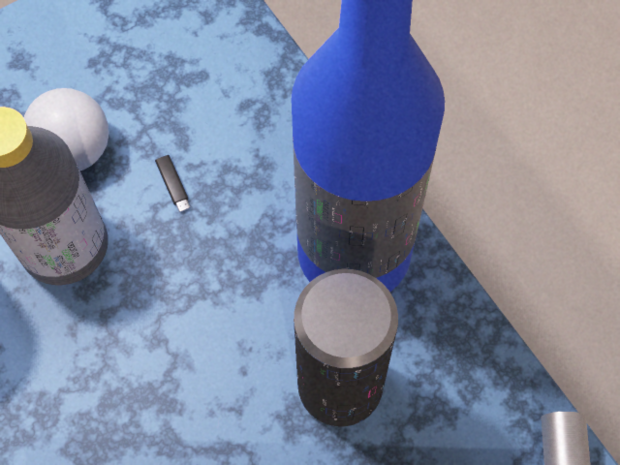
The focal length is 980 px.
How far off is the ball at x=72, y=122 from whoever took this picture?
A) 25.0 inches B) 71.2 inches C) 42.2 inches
A

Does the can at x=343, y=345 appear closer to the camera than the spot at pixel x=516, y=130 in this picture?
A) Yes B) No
A

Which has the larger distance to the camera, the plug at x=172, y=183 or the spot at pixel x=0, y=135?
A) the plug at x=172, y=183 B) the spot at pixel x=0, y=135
A

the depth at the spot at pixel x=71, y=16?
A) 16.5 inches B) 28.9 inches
B

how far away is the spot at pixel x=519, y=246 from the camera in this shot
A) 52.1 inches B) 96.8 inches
A

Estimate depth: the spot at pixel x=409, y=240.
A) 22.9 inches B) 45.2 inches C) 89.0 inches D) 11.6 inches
A

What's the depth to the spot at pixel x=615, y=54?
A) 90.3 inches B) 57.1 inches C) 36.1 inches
B

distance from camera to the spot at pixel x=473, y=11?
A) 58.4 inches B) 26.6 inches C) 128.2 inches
A

